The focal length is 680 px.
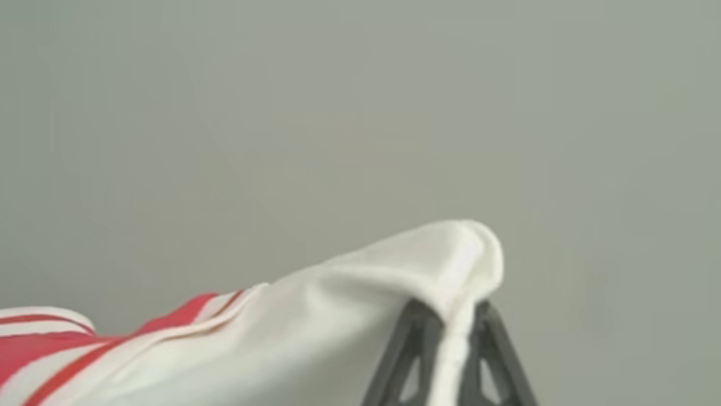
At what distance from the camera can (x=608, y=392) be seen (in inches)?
13.51

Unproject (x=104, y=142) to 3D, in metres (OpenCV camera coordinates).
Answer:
(-0.138, -0.032, 0.384)

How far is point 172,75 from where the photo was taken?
0.369 m

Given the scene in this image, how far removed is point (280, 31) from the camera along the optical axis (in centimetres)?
35.1

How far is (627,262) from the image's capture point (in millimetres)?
330

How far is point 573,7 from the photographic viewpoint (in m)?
0.313

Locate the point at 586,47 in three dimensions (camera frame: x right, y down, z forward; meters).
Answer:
(0.106, -0.073, 0.315)

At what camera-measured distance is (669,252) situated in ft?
1.064

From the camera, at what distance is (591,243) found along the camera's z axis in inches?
13.09

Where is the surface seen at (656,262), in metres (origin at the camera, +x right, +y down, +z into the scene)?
(0.148, 0.030, 0.327)

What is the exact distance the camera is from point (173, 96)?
14.64 inches

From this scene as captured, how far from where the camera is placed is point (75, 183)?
393 millimetres
